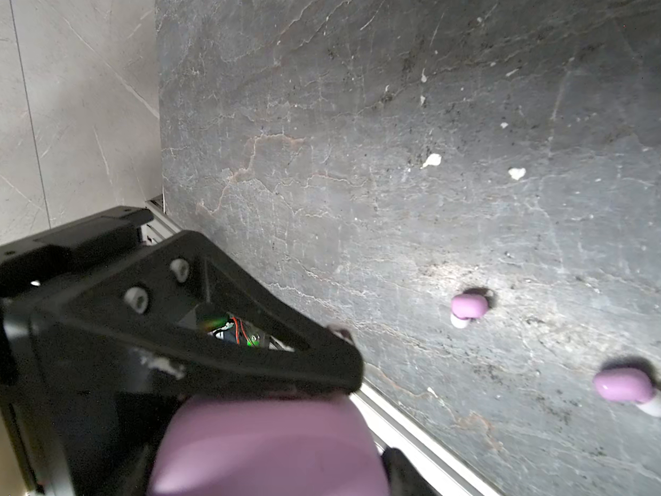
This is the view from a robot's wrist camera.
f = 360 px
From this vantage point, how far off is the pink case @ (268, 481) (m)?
0.078m
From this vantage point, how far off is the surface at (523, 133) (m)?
0.228m
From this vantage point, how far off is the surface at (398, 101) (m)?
0.274m
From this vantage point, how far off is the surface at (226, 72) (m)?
0.411m
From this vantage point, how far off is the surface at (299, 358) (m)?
0.090m
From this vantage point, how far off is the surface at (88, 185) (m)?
0.586m
